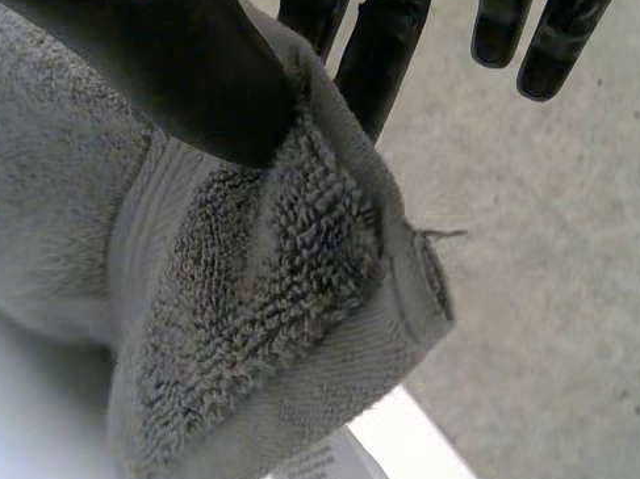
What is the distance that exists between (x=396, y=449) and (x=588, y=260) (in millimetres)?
313

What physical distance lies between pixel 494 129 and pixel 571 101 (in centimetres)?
9.4

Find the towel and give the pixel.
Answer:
[250, 282]

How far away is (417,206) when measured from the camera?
695 millimetres

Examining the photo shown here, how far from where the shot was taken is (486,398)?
2.174ft

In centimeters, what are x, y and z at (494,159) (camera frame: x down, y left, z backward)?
(-10.2, -22.2, -64.6)

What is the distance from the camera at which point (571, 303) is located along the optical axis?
612 millimetres

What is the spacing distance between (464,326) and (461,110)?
0.919ft

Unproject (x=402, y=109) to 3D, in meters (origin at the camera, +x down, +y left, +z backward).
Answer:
(-0.178, -0.114, -0.698)

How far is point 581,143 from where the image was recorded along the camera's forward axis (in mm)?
599

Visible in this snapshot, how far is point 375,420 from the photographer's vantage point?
604mm

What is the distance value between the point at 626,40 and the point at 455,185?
0.849 feet

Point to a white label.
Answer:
(327, 477)

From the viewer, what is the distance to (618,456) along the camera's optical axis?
23.47 inches

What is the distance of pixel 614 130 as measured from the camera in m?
0.582

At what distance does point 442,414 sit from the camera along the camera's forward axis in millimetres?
690
